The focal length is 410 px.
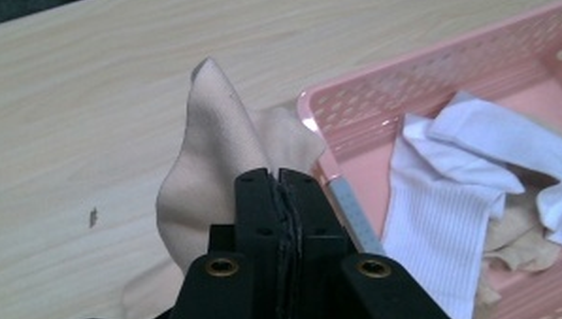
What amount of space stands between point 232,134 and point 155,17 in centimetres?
30.5

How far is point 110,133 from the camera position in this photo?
33.7 centimetres

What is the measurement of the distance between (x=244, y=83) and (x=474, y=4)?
0.26 metres

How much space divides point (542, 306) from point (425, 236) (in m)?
0.10

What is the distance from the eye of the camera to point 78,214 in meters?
0.30

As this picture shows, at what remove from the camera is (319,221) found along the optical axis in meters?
0.09

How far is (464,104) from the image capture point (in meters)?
0.37

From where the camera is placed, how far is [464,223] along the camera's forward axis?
12.34 inches

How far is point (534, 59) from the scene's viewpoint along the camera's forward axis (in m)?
0.42

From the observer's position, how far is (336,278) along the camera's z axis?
7.7cm

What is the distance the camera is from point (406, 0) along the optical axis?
1.460 ft

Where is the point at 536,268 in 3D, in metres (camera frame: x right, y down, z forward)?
(0.193, 0.084, 0.327)

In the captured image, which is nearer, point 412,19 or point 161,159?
point 161,159

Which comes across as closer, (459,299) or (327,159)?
(327,159)

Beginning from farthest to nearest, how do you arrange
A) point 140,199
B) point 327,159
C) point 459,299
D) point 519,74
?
point 519,74, point 140,199, point 459,299, point 327,159

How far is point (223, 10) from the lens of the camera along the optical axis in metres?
0.41

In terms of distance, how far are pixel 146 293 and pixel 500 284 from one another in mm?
270

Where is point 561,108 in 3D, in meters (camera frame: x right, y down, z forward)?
(0.256, -0.046, 0.408)

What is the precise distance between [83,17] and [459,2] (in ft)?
1.25

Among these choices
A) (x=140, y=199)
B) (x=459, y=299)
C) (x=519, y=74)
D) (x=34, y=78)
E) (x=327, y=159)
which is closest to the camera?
(x=327, y=159)

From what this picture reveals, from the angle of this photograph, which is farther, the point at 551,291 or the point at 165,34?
the point at 165,34

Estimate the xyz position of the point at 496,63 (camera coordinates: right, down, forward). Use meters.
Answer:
(0.189, -0.084, 0.388)
